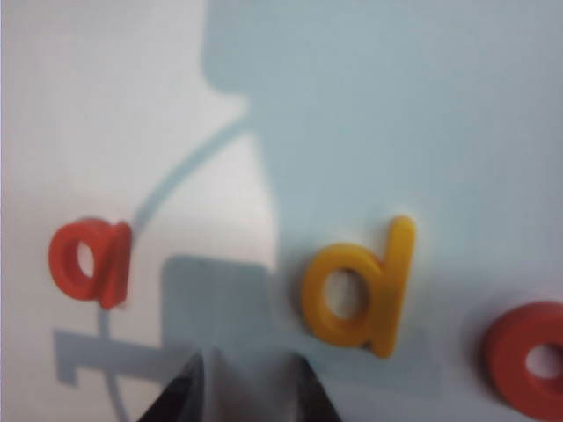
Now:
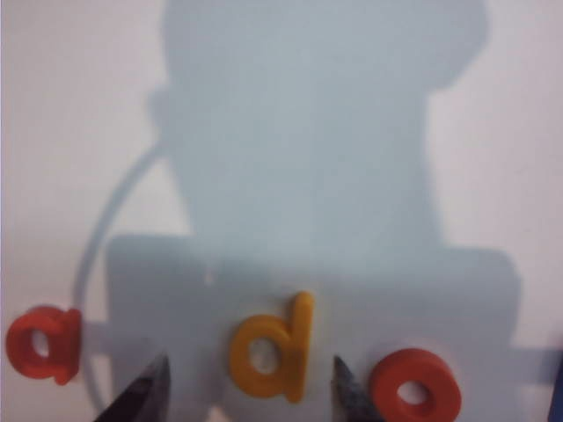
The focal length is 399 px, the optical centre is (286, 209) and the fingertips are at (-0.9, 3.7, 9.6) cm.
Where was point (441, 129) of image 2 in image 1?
out of view
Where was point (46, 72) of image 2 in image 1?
out of view
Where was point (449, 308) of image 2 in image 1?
out of view
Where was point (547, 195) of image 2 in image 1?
out of view
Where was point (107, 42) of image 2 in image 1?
out of view
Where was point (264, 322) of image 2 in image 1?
[349, 250]
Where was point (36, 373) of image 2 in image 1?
[79, 293]
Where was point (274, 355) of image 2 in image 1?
[359, 295]
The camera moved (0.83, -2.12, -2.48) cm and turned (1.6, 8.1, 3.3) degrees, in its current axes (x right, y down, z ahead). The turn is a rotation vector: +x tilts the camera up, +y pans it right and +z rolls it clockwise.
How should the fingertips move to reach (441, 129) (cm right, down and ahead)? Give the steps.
In image 1: out of view, so can't triangulate
Depth ≈ 10.5 cm
Right of the camera = (x − centre x) × depth / focal length = (441 − 286) × 10.5 / 399 = 4.1 cm
Down from the camera = (y − centre y) × depth / focal length = (129 − 209) × 10.5 / 399 = -2.1 cm
From the fingertips = (right, down, depth) − fingertips = (4.1, -2.1, 10.5) − (-0.9, 3.7, 9.6) = (5.0, -5.8, 0.9) cm
Between the fingers? no
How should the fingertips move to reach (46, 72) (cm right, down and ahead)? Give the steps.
In image 1: out of view, so can't triangulate
Depth ≈ 11.1 cm
Right of the camera = (x − centre x) × depth / focal length = (46 − 286) × 11.1 / 399 = -6.7 cm
Down from the camera = (y − centre y) × depth / focal length = (72 − 209) × 11.1 / 399 = -3.8 cm
From the fingertips = (right, down, depth) − fingertips = (-6.7, -3.8, 11.1) − (-0.9, 3.7, 9.6) = (-5.8, -7.5, 1.5) cm
Between the fingers? no
